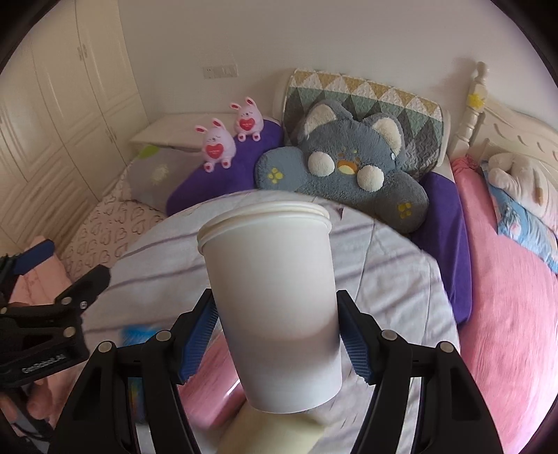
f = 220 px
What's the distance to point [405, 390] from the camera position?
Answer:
4.4 centimeters
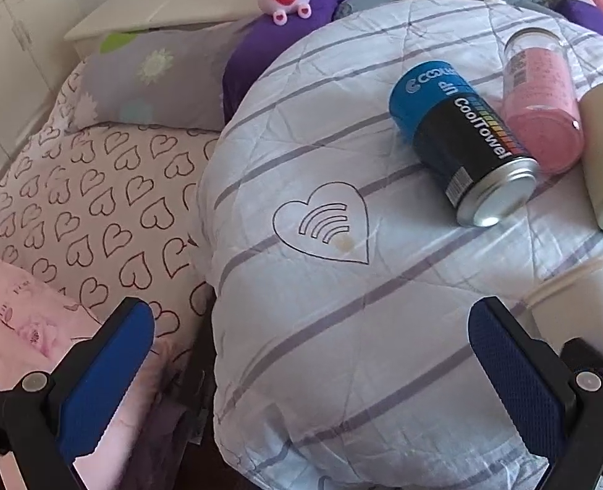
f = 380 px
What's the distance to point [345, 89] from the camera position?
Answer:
32.3 centimeters
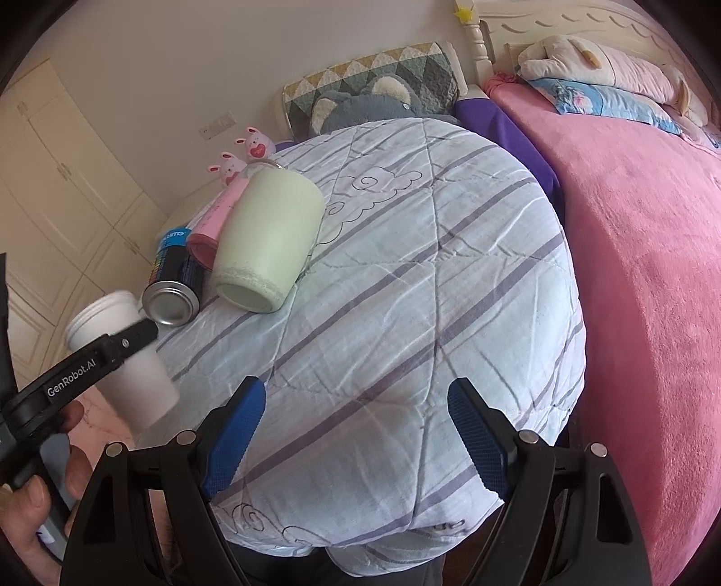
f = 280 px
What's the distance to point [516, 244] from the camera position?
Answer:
16.2 centimeters
